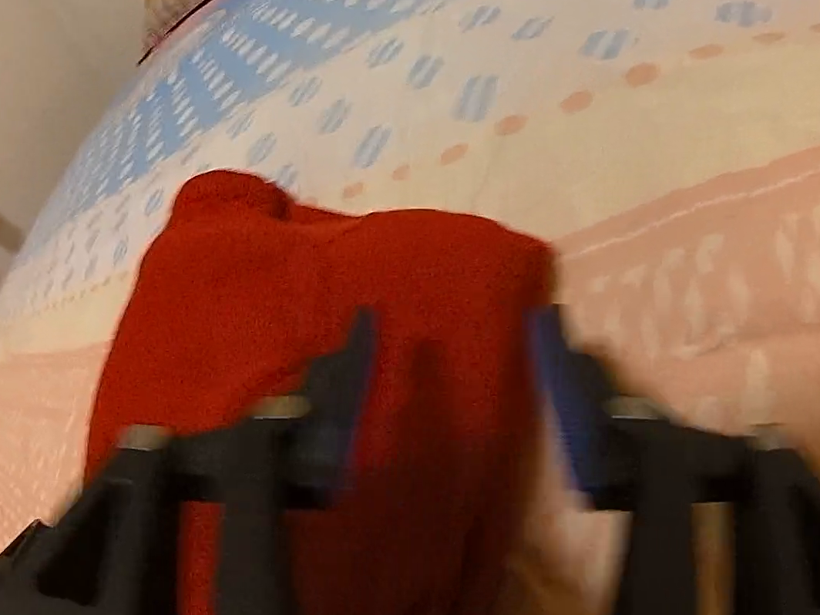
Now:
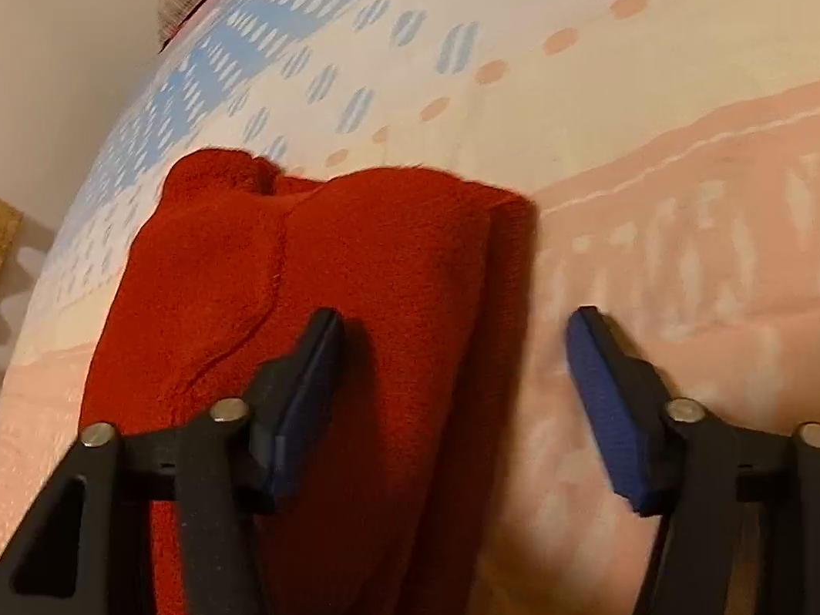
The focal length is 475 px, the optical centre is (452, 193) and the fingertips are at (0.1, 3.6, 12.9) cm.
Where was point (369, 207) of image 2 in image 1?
[414, 246]
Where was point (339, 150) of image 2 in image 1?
[355, 183]
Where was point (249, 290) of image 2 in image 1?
[284, 311]
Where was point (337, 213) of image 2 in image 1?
[379, 247]
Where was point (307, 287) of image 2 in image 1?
[349, 313]
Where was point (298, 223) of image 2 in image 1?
[336, 253]
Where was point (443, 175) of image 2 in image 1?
[488, 222]
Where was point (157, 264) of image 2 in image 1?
[176, 279]
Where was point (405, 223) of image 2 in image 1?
[452, 263]
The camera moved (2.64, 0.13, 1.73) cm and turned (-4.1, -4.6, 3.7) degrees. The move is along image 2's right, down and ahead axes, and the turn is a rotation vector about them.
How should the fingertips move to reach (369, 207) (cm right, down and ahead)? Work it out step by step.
Same point in image 1: (414, 246)
Lens distortion: small
Corrected for the turn = (414, 246) rotated by (4.1, 4.6, -3.7) degrees = (455, 213)
Disparity in x = 455 - 369 = 86 px
Pixels from centre = 455 - 452 = 3 px
Depth = (focal length × move right - pixels from centre × move ahead) / disparity = (475 × 2.64 - 3 × 1.73) / 86 = (1254 - 5.19) / 86 = 1248.81 / 86 = 14.5 cm
Right of the camera = (x - centre x) × depth / focal length = (369 - 452) × 14.5 / 475 = -2.5 cm
Down from the camera = (y - centre y) × depth / focal length = (207 - 193) × 14.5 / 475 = 0.4 cm
From the fingertips = (right, down, depth) - fingertips = (-2.5, 0.4, 14.5) - (0.1, 3.6, 12.9) = (-2.6, -3.2, 1.6) cm
Between the fingers? no
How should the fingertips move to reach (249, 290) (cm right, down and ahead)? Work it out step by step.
Same point in image 1: (284, 311)
Lens distortion: too large to triangulate
Estimated depth ≈ 14.2 cm
Right of the camera ≈ -6.6 cm
Down from the camera ≈ 3.1 cm
From the fingertips = (right, down, depth) - fingertips = (-6.6, 3.1, 14.2) - (0.1, 3.6, 12.9) = (-6.7, -0.5, 1.3) cm
Between the fingers? no
